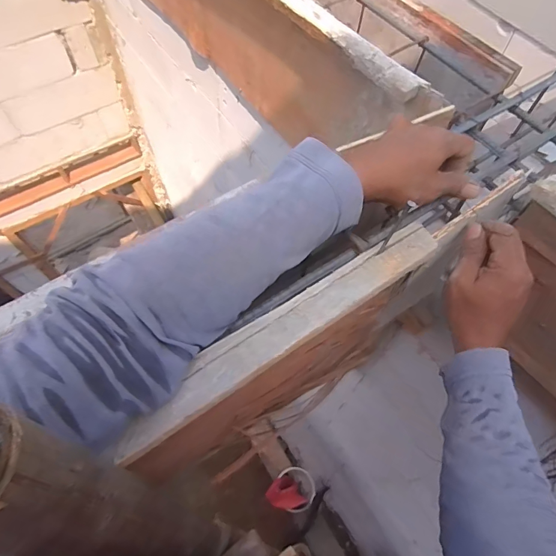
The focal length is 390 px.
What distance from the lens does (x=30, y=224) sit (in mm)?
2439

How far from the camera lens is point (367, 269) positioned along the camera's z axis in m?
0.362

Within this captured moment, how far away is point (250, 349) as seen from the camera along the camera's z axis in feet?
1.070

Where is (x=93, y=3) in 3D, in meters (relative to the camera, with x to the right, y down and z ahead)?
(-0.831, -1.237, 1.764)

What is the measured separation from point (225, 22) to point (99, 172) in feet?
6.335

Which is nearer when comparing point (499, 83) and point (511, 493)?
point (511, 493)

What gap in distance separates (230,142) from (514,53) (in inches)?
64.08

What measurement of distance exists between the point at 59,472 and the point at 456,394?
355 millimetres

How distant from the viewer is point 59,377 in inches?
9.23

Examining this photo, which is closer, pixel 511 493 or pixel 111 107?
pixel 511 493

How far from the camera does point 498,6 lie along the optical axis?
1879 millimetres

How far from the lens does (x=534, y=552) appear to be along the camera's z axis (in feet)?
1.003

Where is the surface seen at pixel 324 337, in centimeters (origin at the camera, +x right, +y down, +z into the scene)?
(5.7, 7.4, 48.1)

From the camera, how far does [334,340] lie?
511mm

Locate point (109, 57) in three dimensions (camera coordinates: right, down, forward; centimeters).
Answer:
(-84.5, -110.7, 196.1)

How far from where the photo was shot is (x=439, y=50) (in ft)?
1.924

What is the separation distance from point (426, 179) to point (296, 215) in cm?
13.7

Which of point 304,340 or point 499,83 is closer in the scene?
point 304,340

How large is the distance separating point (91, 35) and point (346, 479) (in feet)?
9.555

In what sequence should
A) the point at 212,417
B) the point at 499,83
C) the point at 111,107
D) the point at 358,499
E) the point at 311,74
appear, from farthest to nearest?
the point at 358,499 > the point at 111,107 > the point at 311,74 > the point at 499,83 > the point at 212,417

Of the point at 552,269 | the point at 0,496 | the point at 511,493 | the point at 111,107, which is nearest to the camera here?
the point at 0,496

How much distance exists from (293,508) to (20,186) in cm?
228.9

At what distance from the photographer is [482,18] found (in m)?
1.961
